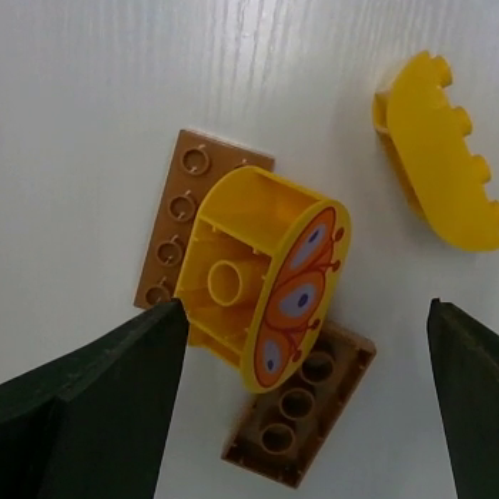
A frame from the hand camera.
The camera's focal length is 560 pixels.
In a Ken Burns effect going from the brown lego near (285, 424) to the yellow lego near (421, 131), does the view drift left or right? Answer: right
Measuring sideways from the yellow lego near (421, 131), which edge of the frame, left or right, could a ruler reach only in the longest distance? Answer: left
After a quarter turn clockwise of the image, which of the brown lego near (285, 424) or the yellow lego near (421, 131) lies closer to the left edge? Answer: the brown lego
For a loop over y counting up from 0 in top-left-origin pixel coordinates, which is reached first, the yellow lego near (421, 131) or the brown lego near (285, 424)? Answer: the yellow lego
